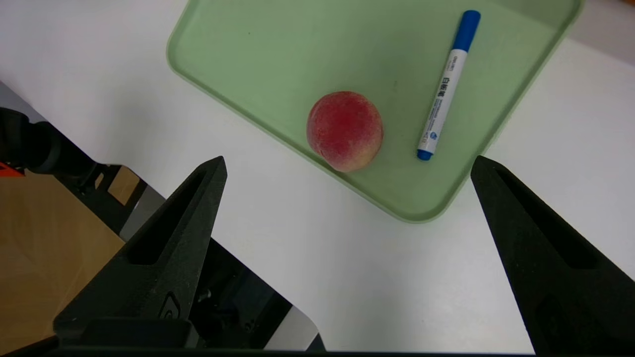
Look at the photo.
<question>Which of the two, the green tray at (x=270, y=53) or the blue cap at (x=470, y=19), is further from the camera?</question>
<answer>The green tray</answer>
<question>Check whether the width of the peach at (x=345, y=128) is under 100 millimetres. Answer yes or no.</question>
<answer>Yes</answer>
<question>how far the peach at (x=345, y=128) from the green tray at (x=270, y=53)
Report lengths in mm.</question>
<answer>164 millimetres</answer>
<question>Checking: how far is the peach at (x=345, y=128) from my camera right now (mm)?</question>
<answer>272 millimetres</answer>
